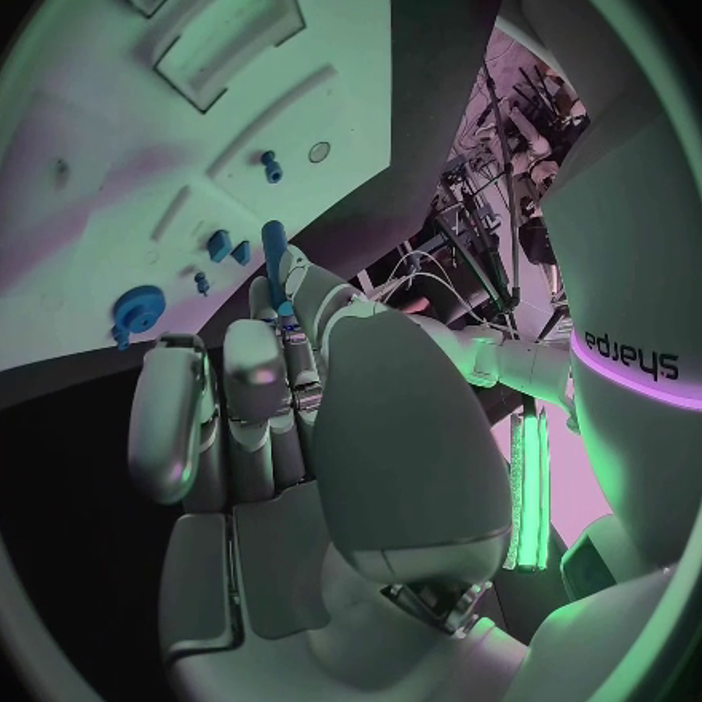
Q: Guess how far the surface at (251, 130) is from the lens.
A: roughly 11.1 cm
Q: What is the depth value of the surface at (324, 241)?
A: roughly 35.5 cm
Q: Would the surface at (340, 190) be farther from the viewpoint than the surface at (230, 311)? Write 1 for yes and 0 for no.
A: 0
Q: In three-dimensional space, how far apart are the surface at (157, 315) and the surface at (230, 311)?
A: roughly 18.7 cm
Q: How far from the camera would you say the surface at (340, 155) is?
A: roughly 18.5 cm
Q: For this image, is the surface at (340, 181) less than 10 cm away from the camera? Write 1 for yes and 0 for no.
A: 0
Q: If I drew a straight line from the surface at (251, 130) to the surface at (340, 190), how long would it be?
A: roughly 14.9 cm
